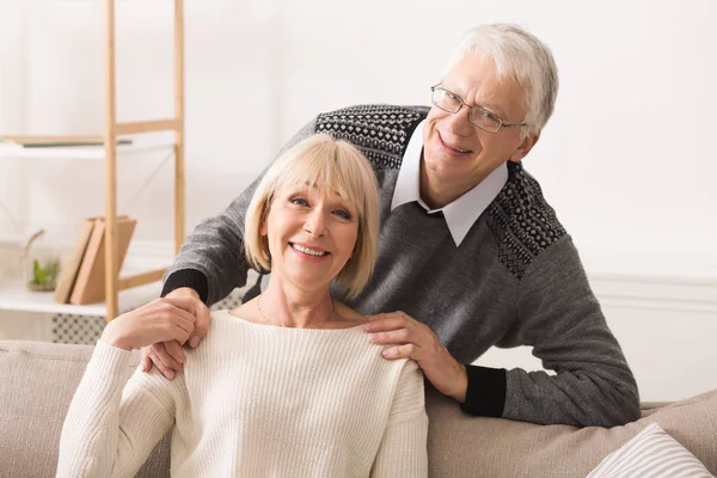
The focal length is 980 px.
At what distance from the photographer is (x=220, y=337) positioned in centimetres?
182

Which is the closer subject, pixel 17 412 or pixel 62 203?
pixel 17 412

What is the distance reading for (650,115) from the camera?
3.20 meters

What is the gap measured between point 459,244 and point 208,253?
1.71 ft

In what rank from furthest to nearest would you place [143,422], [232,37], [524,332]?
1. [232,37]
2. [524,332]
3. [143,422]

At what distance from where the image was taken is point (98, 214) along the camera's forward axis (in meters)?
3.80

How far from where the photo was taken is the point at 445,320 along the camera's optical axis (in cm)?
213

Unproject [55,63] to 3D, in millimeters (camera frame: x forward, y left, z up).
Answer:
(3746, 1154, 667)

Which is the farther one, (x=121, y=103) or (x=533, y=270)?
(x=121, y=103)

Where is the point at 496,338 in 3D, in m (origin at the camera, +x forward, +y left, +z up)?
(2.13, -0.30, -0.22)

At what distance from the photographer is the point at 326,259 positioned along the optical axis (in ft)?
5.85

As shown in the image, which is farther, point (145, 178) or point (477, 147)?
point (145, 178)

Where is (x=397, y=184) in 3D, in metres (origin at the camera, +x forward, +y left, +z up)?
(2.04, -0.08, 0.11)

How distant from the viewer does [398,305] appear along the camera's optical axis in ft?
6.99

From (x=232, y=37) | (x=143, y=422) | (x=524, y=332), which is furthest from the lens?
(x=232, y=37)

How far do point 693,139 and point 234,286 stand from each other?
1.76 m

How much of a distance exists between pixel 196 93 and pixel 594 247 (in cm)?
153

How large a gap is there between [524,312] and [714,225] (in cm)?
144

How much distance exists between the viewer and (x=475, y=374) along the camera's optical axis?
1.86 metres

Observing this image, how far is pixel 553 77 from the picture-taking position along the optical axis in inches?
76.9

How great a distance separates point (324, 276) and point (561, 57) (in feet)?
5.75

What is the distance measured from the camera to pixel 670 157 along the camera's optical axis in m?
3.20

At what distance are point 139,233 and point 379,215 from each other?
2065mm
